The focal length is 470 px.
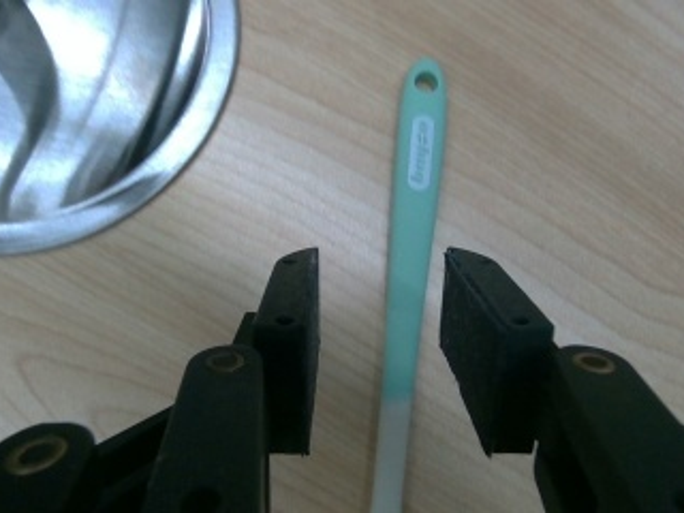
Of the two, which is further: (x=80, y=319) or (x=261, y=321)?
(x=80, y=319)

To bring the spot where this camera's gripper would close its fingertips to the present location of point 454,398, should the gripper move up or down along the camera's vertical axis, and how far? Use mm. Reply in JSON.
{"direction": "down", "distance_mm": 38}

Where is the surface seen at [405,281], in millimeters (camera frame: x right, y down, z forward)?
(20, 8, 146)

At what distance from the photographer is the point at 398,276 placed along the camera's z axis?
147mm

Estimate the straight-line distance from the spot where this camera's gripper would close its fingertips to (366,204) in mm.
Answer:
45

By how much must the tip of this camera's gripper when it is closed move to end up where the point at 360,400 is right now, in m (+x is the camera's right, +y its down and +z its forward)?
(-0.003, 0.039, 0.032)

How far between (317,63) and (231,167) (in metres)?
0.046

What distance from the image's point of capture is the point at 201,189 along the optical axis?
15.0 cm

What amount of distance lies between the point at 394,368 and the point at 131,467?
0.304 feet

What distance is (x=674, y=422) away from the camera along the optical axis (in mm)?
56

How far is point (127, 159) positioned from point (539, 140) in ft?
0.444

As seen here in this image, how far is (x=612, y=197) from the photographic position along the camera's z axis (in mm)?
154

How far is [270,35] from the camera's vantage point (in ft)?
0.512

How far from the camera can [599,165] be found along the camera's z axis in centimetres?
15.5

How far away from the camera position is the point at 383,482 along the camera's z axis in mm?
140

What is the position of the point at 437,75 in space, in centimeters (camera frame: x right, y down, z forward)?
(3.1, -6.0, 15.3)

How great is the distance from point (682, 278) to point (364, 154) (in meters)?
0.112

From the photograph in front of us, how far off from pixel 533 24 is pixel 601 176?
5.8cm

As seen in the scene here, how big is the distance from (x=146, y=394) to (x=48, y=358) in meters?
0.033

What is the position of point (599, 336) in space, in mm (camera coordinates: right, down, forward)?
(83, 26, 149)

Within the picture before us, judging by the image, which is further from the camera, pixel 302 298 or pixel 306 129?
pixel 306 129

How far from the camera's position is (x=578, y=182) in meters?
0.154

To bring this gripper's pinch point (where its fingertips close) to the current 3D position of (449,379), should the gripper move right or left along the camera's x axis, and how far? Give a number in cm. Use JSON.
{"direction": "right", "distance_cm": 2.5}

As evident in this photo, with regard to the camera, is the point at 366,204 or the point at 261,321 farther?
the point at 366,204

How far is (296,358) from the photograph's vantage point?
0.075m
